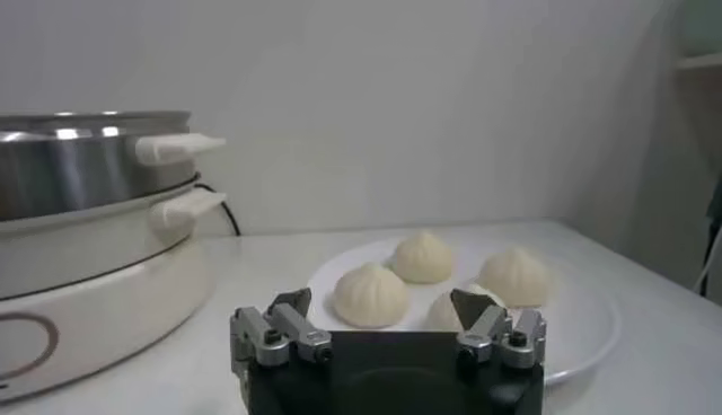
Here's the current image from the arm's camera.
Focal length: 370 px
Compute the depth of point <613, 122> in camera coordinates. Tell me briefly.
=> It's roughly 610 mm from the lens.
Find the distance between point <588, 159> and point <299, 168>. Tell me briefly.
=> Best guess: 486 mm.
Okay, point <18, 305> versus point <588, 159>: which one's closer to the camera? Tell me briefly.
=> Pretty sure it's point <18, 305>.
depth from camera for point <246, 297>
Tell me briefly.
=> Approximately 421 mm.
